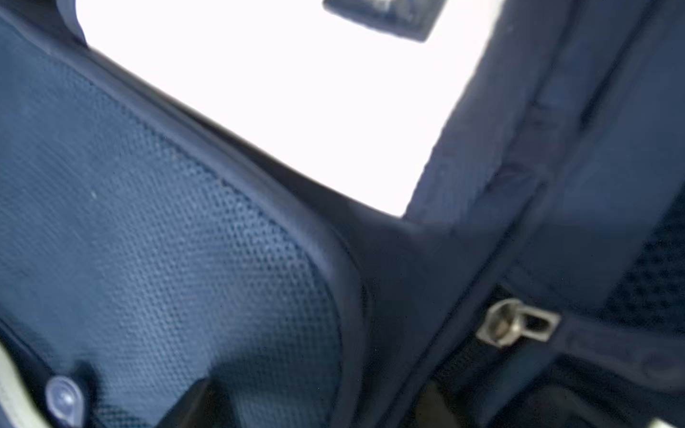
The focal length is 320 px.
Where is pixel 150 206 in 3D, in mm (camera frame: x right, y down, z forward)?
(-55, -2, 88)

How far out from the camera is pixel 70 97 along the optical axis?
96mm

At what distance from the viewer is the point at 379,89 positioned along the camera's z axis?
0.078m

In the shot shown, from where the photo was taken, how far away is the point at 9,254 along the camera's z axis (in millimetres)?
106

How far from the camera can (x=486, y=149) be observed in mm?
76

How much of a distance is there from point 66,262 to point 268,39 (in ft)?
0.302

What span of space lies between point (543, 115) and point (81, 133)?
126 mm

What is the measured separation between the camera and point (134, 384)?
0.294 feet

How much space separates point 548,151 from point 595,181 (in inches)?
0.55

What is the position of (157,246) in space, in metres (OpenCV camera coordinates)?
(-0.053, 0.009, 0.088)

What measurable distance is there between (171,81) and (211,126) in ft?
0.062

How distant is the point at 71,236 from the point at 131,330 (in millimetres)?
37

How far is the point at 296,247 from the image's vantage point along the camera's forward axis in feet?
0.248

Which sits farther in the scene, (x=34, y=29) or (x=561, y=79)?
(x=34, y=29)

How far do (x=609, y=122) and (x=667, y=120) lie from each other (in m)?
0.011

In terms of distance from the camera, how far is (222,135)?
0.300 feet

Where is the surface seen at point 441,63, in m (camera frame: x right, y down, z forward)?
(0.022, -0.032, 0.074)

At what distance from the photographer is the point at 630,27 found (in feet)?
0.237

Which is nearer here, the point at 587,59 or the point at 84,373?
the point at 587,59

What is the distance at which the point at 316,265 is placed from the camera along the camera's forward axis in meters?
0.075
